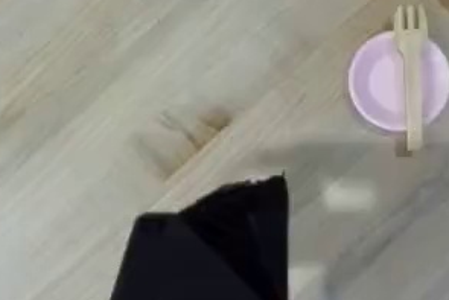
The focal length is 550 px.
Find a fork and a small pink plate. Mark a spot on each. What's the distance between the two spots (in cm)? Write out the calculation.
Fork: pixel (410, 25), depth ≈ 43.3 cm
Small pink plate: pixel (376, 86), depth ≈ 44.0 cm
Offset in the image plane ≈ 5.3 cm
Depth offset = 44.0 - 43.3 = 0.7 cm
Distance = √(offset in the image plane² + depth offset²) = √(5.3² + 0.7²) = 5.3 cm
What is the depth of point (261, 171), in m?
0.445
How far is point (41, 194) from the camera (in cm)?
45.7
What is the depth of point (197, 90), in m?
0.455
